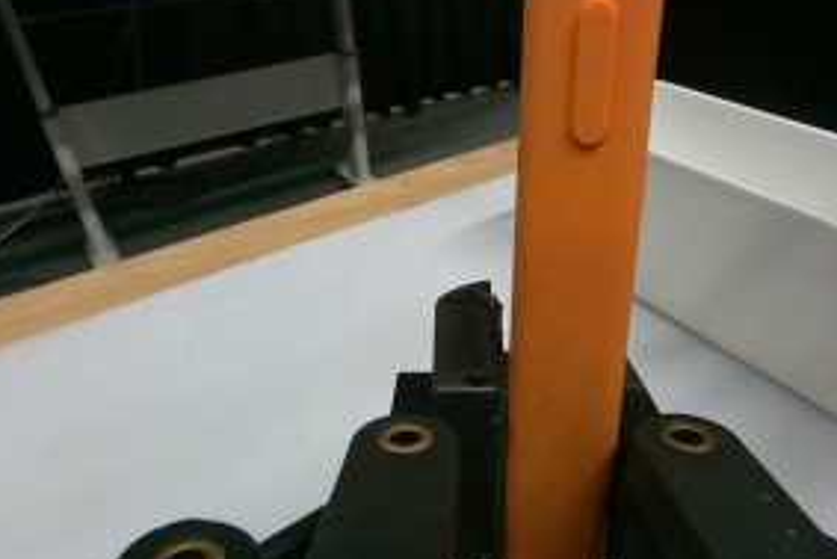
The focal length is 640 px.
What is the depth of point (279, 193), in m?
1.963
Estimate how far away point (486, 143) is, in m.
2.250
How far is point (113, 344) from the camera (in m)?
0.364
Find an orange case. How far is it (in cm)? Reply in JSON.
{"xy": [595, 1], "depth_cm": 6.2}
